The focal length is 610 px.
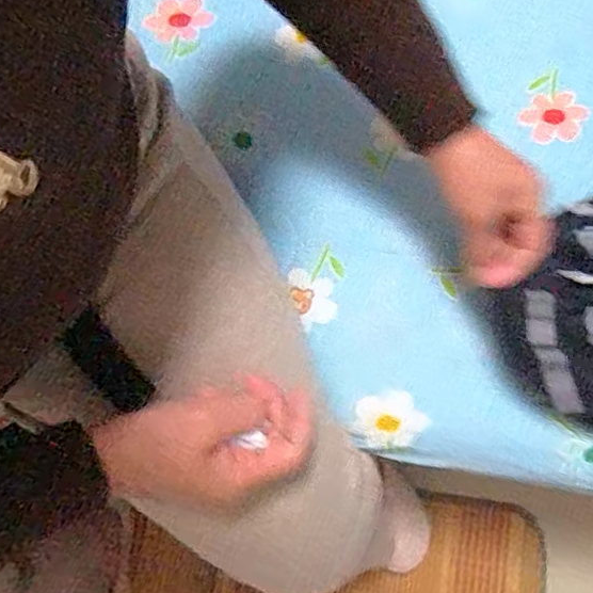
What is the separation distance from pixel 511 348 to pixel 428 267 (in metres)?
0.096

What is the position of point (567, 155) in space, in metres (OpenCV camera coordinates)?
(0.241, -0.125, 0.505)

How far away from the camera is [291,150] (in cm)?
56.6

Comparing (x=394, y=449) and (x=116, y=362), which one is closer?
(x=116, y=362)

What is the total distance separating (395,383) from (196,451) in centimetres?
17.8

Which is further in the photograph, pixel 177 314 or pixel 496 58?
pixel 496 58

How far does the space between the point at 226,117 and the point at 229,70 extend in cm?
5.2

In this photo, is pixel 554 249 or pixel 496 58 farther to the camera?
pixel 496 58

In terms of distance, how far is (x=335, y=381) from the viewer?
509 millimetres

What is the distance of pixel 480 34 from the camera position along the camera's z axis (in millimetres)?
537

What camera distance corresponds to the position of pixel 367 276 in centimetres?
51.8

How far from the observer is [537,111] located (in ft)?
1.695

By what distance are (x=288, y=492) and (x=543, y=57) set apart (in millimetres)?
434

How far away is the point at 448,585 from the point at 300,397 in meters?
0.699

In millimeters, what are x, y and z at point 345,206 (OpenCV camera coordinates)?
(44, -81, 540)

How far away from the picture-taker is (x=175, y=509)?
45.6 centimetres

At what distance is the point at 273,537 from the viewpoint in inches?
18.30

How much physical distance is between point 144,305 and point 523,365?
0.956 feet

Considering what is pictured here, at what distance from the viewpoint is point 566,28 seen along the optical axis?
0.530 m

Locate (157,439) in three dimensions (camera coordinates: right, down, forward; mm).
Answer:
(-80, 84, 394)

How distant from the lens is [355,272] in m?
0.519

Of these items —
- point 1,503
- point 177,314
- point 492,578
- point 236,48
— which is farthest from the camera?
point 492,578

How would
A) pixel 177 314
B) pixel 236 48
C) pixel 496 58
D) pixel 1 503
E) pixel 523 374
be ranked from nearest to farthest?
pixel 1 503 → pixel 177 314 → pixel 523 374 → pixel 496 58 → pixel 236 48
